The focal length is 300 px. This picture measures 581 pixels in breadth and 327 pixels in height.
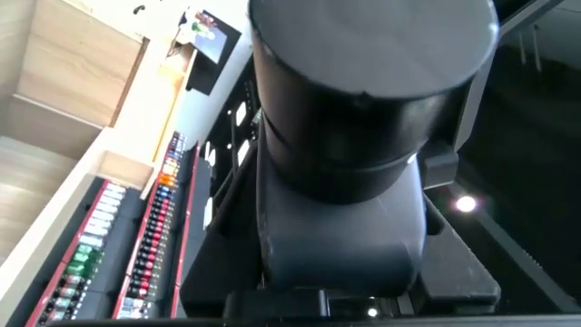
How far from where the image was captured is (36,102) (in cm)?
82.3

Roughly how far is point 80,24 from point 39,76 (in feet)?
0.624

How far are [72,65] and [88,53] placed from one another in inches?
2.34

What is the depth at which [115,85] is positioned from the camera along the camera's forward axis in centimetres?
86.8

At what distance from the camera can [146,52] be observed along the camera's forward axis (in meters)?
0.807

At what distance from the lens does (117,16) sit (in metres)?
0.791

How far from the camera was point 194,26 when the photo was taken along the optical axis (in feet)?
5.852

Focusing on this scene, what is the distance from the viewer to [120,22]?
79.3 centimetres

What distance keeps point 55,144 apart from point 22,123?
9.6 centimetres

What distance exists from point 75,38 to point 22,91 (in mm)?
215

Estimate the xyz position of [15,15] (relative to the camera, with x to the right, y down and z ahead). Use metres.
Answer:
(-0.632, -0.338, 0.683)

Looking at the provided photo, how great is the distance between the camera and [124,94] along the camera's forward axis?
0.865 m

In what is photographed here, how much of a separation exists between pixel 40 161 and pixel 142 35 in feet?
1.511

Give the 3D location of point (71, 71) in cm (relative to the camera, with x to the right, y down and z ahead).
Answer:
(-60.7, -25.3, 81.8)

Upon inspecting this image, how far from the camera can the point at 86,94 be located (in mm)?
858

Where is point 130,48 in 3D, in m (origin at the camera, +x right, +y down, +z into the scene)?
(-0.448, -0.320, 0.829)

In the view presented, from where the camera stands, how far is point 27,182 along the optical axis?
76.7cm

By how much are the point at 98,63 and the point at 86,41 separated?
59mm
